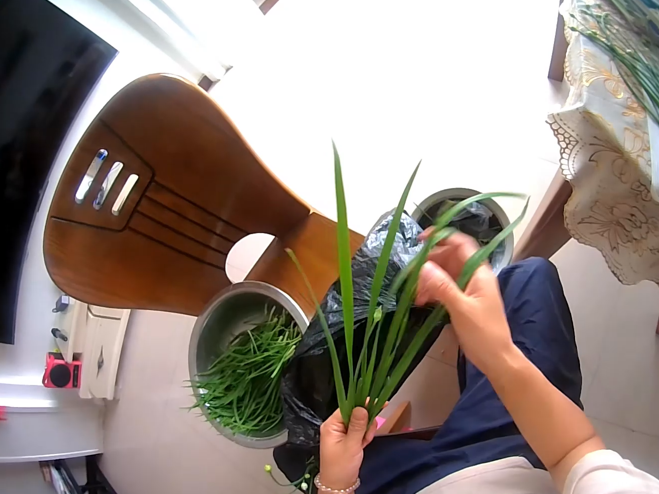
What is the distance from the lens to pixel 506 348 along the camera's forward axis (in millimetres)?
221

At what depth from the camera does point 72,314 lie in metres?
1.26

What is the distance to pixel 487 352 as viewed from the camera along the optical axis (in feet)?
0.73

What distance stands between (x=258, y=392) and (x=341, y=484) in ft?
1.08

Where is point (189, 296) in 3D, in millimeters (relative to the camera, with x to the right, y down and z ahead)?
(-300, 100, 606)

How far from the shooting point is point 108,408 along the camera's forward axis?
5.480 ft

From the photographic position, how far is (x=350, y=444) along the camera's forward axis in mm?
286

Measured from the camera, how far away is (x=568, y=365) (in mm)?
353

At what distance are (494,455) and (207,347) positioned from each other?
648 millimetres

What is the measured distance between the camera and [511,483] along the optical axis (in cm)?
25.2

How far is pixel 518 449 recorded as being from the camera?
303 mm

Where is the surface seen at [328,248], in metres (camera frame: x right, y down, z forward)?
(-0.002, 0.004, 0.678)

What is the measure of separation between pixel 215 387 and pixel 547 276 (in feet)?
2.32

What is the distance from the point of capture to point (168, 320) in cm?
145.3

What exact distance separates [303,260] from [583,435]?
0.61 m

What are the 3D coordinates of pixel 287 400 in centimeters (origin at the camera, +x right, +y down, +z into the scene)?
(-6.2, 21.5, 39.7)

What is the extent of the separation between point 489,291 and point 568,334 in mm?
313
